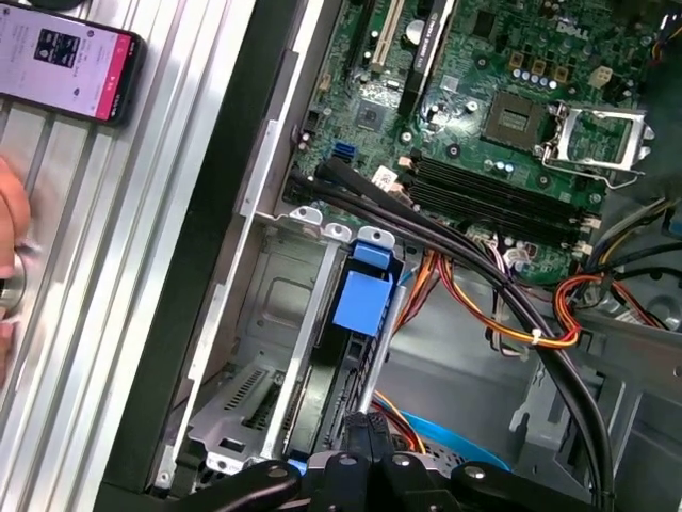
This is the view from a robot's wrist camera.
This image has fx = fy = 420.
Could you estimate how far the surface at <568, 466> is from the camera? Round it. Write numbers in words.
thirty-two centimetres
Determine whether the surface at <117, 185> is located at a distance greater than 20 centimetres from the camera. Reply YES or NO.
YES
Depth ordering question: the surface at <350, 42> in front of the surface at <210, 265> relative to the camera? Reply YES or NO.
NO
